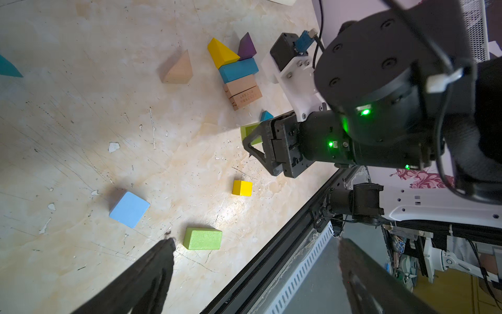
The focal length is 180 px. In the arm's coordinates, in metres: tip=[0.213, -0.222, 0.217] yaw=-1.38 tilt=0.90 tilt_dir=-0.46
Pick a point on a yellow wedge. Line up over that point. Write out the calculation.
Yellow wedge: at (221, 53)
Going straight down, the gripper lands at: (166, 211)
Error right in the image ≈ 0.061 m
Error up in the image ≈ 0.252 m
Image right, in the arm's axes = (cos(yaw), sin(yaw)) = (cos(-1.38), sin(-1.38)) = (0.190, -0.982)
Image up, in the arm's axes = (-sin(yaw), cos(yaw)) = (0.982, 0.190)
Move = error right × image right + error up × image up = 0.061 × (0.190, -0.982) + 0.252 × (0.982, 0.190) = (0.259, -0.012) m
Goal = tip + move = (0.213, -0.222) + (0.259, -0.012) = (0.472, -0.234) m
Distance to move = √(0.259² + (-0.012)²) = 0.259 m
Lined up already (within 0.02 m)? 0.259 ≥ 0.02, so no
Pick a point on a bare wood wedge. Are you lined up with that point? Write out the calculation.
Bare wood wedge: at (178, 69)
Going straight down, the gripper lands at: (166, 211)
Error right in the image ≈ -0.008 m (measured in the arm's xy plane; from this camera angle, the point appears right of the landing spot)
Error up in the image ≈ 0.194 m
Image right, in the arm's axes = (cos(yaw), sin(yaw)) = (cos(-1.38), sin(-1.38)) = (0.190, -0.982)
Image up, in the arm's axes = (-sin(yaw), cos(yaw)) = (0.982, 0.190)
Move = error right × image right + error up × image up = -0.008 × (0.190, -0.982) + 0.194 × (0.982, 0.190) = (0.189, 0.045) m
Goal = tip + move = (0.213, -0.222) + (0.189, 0.045) = (0.402, -0.177) m
Distance to move = √(0.189² + 0.045²) = 0.194 m
Lined up (within 0.02 m)? 0.194 ≥ 0.02, so no
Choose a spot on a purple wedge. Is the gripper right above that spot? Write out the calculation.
Purple wedge: at (246, 47)
Going straight down, the gripper lands at: (166, 211)
Error right in the image ≈ 0.118 m
Error up in the image ≈ 0.294 m
Image right, in the arm's axes = (cos(yaw), sin(yaw)) = (cos(-1.38), sin(-1.38)) = (0.190, -0.982)
Image up, in the arm's axes = (-sin(yaw), cos(yaw)) = (0.982, 0.190)
Move = error right × image right + error up × image up = 0.118 × (0.190, -0.982) + 0.294 × (0.982, 0.190) = (0.311, -0.060) m
Goal = tip + move = (0.213, -0.222) + (0.311, -0.060) = (0.524, -0.282) m
Distance to move = √(0.311² + (-0.060)²) = 0.317 m
Lined up (within 0.02 m)? 0.317 ≥ 0.02, so no
